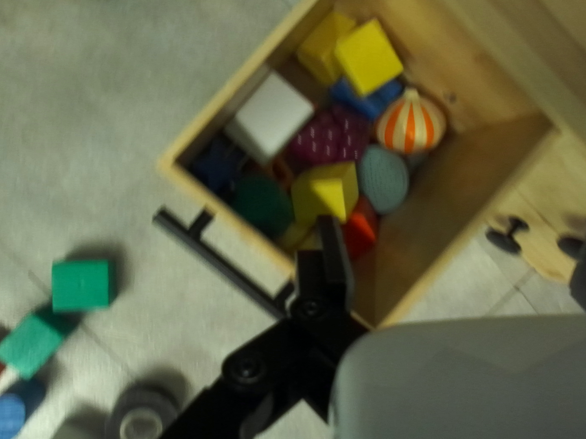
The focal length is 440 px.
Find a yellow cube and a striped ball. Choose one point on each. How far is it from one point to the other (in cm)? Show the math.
Yellow cube: at (368, 58), depth ≈ 29.8 cm
Striped ball: at (411, 124), depth ≈ 32.7 cm
Offset in the image plane ≈ 5.4 cm
Depth offset = 32.7 - 29.8 = 2.9 cm
Distance = √(offset in the image plane² + depth offset²) = √(5.4² + 2.9²) = 6.1 cm
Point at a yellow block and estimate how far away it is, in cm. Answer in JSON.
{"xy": [316, 49], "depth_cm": 32.9}
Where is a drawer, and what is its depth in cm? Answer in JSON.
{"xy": [500, 131], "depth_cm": 29.3}
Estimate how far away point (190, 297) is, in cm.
36.9
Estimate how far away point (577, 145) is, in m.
0.25
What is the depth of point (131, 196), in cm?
35.6
